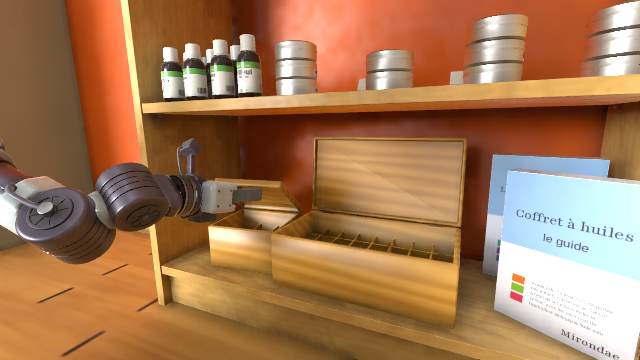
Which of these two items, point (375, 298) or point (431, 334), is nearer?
point (431, 334)

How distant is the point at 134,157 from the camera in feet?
3.39

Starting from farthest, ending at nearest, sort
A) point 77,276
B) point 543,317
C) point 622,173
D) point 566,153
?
1. point 77,276
2. point 566,153
3. point 622,173
4. point 543,317

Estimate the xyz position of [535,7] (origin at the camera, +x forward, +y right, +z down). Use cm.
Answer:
(52.6, 37.5, -30.0)

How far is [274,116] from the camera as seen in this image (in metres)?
0.78

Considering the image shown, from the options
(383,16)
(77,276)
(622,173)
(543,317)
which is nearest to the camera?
(543,317)

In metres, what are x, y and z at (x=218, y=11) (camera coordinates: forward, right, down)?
(0.720, -0.242, -0.402)

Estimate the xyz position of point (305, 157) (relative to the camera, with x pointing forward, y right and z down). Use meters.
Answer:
(0.763, -0.037, -0.057)

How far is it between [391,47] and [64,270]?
989 mm

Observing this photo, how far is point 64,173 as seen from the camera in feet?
3.52

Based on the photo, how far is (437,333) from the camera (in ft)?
1.35

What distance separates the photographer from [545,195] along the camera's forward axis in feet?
1.27

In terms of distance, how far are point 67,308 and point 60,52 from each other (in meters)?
0.90

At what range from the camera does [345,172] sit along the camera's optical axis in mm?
636

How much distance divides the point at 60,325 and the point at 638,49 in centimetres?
96.2

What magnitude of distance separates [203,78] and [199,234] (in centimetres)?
36.2

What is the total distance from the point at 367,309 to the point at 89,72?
1203mm

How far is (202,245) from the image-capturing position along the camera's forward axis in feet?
2.37

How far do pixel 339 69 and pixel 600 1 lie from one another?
1.501ft

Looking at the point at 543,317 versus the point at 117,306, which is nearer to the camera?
the point at 543,317

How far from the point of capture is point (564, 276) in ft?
1.25

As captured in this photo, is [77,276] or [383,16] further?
[77,276]

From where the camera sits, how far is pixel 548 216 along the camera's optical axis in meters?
0.39
